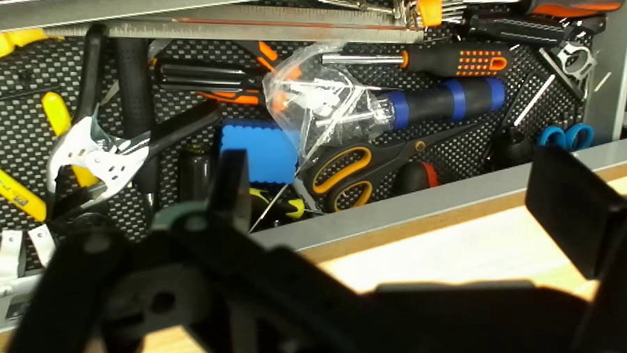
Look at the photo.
<question>Give a pixel on the blue block, and its distance along the optical axis in centimetres.</question>
<answer>column 258, row 152, 41.6 centimetres</answer>
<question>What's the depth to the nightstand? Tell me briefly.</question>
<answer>I don't see a nightstand.</answer>
<question>Tell me the distance from the viewpoint to the spot at column 264, row 42. Use a full sentence.</question>
<answer>From the look of it, the spot at column 264, row 42 is 40.6 centimetres from the camera.</answer>
